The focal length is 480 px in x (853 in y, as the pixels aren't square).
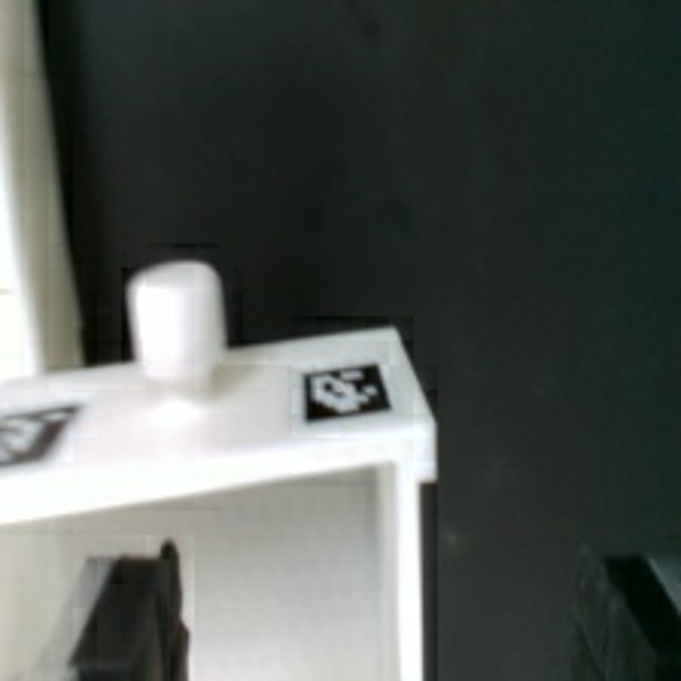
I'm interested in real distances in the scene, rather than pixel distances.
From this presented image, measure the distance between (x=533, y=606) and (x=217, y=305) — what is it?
176 millimetres

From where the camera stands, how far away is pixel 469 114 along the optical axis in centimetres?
18.1

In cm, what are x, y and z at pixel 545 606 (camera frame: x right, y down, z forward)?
(9.2, 7.0, 22.2)

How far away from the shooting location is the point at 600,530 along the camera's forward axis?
0.715 ft

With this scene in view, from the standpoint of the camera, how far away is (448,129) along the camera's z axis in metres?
0.18

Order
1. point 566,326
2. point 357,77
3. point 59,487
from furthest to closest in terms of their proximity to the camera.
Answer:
point 566,326
point 357,77
point 59,487

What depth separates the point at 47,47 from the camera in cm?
16.4

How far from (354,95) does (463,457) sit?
0.10 m

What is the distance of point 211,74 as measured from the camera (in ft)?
0.56

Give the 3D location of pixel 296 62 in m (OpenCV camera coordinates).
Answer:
(-0.018, -0.055, 0.172)

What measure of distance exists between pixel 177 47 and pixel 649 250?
0.19m

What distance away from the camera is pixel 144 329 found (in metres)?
0.10

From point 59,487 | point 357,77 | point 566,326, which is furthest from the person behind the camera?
point 566,326

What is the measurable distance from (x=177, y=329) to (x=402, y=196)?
0.10 metres

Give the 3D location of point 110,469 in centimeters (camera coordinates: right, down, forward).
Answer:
(-4.8, 1.5, 9.8)

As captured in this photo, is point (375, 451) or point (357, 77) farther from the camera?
point (357, 77)

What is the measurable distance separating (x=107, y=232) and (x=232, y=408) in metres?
0.10

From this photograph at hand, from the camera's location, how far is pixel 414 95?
0.584ft

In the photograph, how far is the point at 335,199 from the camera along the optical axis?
18.2 centimetres

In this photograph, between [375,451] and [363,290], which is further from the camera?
[363,290]

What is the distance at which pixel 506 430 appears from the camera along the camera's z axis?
20.5 centimetres

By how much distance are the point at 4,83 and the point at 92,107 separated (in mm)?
28
